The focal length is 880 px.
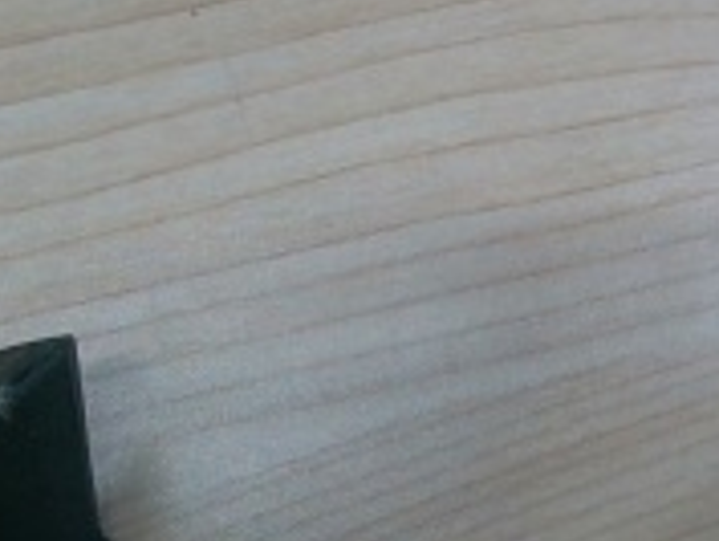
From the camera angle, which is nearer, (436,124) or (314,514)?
(314,514)

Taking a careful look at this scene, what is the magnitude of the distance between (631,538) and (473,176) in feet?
0.169

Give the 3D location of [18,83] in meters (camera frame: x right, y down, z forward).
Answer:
(-0.048, -0.026, 0.133)

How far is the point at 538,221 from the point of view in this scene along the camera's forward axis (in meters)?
0.115

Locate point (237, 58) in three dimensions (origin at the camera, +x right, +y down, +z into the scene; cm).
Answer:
(-1.7, -3.0, 13.2)

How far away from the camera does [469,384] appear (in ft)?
0.346

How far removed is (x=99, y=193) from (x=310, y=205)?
0.094 ft

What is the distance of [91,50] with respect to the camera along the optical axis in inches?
5.31

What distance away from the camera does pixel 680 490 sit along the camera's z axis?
97 mm

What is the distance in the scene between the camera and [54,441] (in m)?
0.081

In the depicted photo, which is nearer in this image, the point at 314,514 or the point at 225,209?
the point at 314,514

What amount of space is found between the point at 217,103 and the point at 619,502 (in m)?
0.077

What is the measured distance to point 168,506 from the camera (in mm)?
101

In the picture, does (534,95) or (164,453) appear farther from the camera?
(534,95)

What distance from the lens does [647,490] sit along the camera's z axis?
3.84 inches

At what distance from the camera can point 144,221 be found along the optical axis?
0.394 ft

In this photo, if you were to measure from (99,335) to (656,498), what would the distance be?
0.230ft

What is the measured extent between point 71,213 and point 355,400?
47mm

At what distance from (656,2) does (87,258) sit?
8.9cm

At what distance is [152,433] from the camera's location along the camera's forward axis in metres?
0.106

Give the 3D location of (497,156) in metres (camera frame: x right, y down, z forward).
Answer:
(0.019, -0.015, 0.121)
